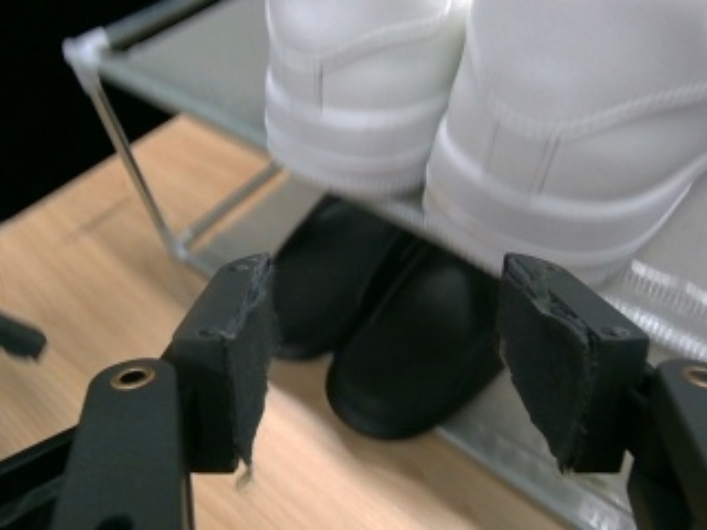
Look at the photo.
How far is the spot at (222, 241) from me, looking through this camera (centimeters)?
Looks like 44.8 cm.
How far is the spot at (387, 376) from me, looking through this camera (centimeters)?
Looks like 32.6 cm.
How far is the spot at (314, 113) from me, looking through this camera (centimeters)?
Looks like 18.2 cm.
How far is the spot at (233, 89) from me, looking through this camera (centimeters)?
Looks like 28.9 cm.
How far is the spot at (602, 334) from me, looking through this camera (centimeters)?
Looks like 6.9 cm.
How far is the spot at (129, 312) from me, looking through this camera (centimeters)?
Looks like 40.8 cm.
